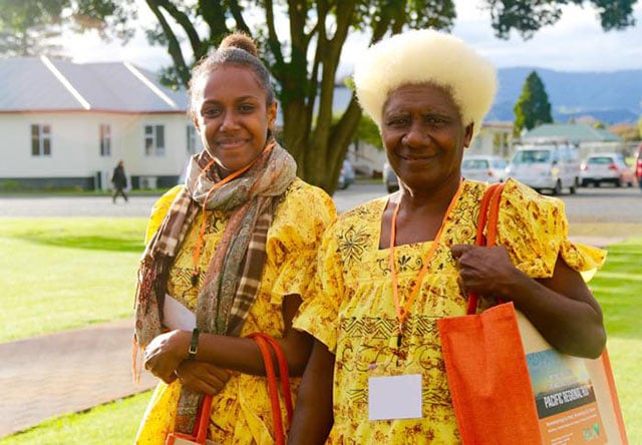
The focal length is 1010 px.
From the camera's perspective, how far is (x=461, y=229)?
2686 millimetres

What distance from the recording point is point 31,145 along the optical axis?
48.0 m

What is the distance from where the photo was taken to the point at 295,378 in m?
3.06

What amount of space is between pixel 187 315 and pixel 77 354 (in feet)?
19.8

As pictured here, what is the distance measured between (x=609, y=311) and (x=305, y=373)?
8.18 metres

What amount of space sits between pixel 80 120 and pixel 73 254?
3073cm

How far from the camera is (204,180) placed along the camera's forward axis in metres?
3.14

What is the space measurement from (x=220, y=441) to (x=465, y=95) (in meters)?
1.26

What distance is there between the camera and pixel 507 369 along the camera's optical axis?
246 centimetres

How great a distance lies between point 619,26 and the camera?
1888cm

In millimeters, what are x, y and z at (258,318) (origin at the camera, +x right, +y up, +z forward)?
(-190, -290, 3062)

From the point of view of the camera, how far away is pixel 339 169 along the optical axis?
17.2 m

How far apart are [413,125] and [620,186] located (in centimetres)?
4540

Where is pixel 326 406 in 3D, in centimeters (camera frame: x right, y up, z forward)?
(2, -52, 287)

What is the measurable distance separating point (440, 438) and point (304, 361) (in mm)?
591

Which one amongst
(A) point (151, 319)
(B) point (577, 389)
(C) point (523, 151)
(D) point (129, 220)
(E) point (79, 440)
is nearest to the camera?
(B) point (577, 389)

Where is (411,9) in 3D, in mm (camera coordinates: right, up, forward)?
(1703, 3999, 18984)

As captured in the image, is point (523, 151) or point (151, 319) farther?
point (523, 151)

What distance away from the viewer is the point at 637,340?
29.3 feet

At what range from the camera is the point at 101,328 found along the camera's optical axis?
1014cm

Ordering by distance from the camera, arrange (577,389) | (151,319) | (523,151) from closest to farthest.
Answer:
(577,389) → (151,319) → (523,151)

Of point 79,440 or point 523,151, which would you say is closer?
point 79,440
